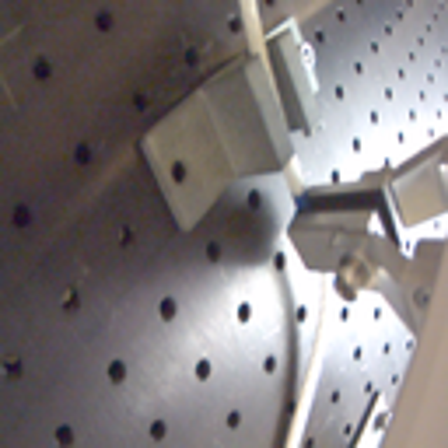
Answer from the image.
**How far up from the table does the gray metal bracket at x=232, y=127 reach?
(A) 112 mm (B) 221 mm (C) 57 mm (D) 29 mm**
D

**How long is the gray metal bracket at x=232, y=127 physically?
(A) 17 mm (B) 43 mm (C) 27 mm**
B

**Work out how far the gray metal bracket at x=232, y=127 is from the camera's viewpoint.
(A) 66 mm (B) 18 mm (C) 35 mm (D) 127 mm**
D

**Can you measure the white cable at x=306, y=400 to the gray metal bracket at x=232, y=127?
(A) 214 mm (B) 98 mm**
B

